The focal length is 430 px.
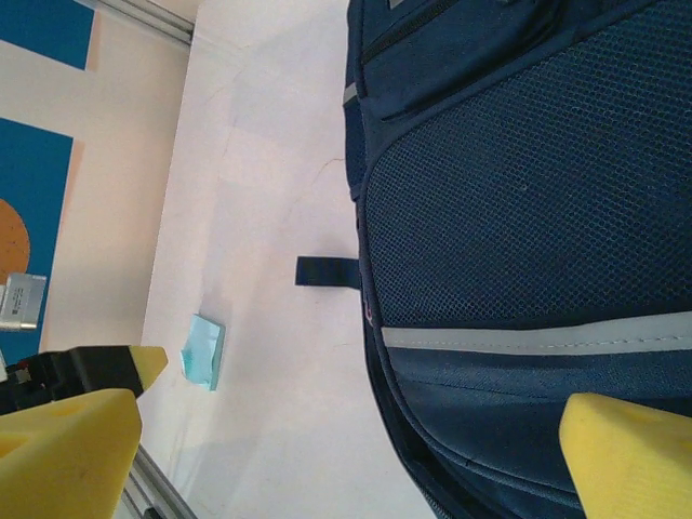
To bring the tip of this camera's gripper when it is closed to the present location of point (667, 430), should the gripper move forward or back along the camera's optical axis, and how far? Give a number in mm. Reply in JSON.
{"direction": "back", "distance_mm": 22}

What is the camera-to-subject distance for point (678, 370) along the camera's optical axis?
12.5 cm

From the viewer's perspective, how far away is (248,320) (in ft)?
1.507

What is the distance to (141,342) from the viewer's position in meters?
0.689

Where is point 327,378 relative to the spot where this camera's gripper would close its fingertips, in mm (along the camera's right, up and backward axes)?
(-15, -67, -263)

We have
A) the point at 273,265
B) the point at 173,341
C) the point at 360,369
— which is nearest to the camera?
the point at 360,369

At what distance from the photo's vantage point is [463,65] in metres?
0.187

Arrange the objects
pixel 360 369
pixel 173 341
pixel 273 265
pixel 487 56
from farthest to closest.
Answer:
pixel 173 341 > pixel 273 265 > pixel 360 369 > pixel 487 56

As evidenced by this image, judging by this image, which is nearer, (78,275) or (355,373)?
(355,373)

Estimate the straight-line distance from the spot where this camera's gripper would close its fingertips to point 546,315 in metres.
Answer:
0.094

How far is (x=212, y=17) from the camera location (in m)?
0.643

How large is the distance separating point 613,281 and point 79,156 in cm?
75.1

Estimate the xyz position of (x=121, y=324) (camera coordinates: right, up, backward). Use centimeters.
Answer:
(-38.1, -11.2, -72.4)

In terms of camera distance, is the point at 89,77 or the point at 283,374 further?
the point at 89,77

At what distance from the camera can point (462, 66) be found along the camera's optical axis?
18.8 cm

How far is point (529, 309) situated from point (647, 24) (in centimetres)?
10.3

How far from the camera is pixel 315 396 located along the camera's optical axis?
0.364m

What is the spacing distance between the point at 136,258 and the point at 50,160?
7.74 inches

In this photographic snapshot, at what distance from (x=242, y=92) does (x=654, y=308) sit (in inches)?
20.47

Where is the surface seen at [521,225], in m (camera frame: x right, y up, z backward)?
(0.069, 0.013, -0.165)

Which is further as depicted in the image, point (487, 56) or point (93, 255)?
point (93, 255)

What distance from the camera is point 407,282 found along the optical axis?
0.681 ft

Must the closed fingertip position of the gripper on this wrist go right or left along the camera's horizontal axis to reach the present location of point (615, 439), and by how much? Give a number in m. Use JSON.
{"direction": "right", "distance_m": 0.048}

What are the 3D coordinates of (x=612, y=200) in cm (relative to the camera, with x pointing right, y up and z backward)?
(9.0, 2.0, -14.2)

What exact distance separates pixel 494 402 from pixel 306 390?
231mm

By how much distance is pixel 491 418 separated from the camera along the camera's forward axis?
17.0 centimetres
